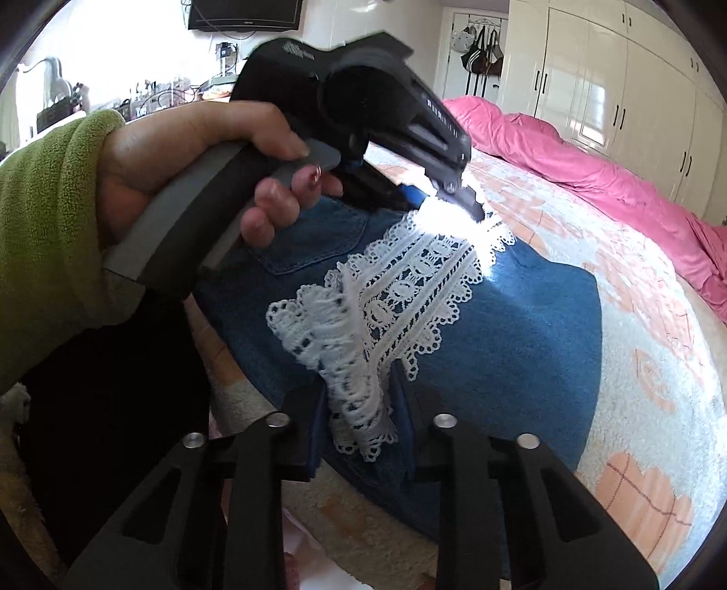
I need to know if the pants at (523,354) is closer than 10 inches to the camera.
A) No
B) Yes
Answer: B
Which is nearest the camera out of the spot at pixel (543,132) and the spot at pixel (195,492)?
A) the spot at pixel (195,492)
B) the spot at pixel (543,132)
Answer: A
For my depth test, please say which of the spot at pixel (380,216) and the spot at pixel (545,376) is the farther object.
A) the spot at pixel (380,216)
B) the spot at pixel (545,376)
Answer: A
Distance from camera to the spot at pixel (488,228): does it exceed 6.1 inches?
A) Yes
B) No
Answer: A
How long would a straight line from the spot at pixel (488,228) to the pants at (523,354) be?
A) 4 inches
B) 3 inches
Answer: A
